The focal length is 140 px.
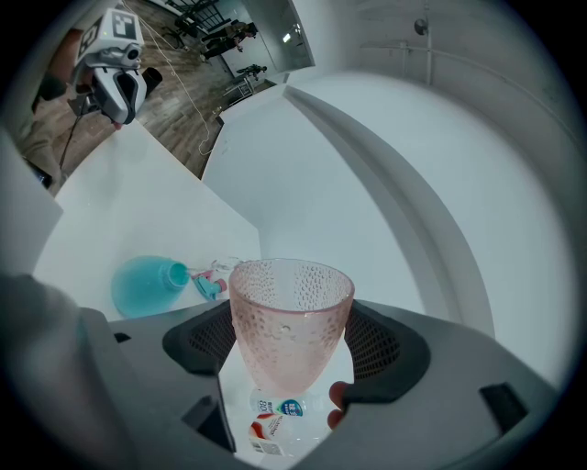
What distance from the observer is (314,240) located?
0.615m

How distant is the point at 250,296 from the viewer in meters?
0.097

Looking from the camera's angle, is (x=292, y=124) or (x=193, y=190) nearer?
(x=193, y=190)

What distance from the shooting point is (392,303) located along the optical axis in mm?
411

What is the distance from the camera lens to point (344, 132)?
0.854 m

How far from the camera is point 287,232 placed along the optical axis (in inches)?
26.46

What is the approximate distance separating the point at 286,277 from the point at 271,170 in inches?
38.26

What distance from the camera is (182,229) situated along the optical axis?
0.264m

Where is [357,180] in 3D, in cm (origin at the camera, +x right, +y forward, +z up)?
(35.2, 67.4, 28.6)

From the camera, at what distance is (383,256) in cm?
48.9

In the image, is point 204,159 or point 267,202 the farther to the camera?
point 204,159

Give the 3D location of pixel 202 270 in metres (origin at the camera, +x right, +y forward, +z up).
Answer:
(-0.198, 0.274, -0.081)

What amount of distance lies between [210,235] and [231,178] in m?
0.903

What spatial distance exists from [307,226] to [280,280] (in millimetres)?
561

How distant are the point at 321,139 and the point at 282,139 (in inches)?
14.77

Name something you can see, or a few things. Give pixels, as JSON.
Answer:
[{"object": "clear labelled bottle", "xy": [272, 418]}, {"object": "cup", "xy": [292, 308]}]

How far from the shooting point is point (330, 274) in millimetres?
98

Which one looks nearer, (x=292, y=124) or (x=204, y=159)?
(x=292, y=124)
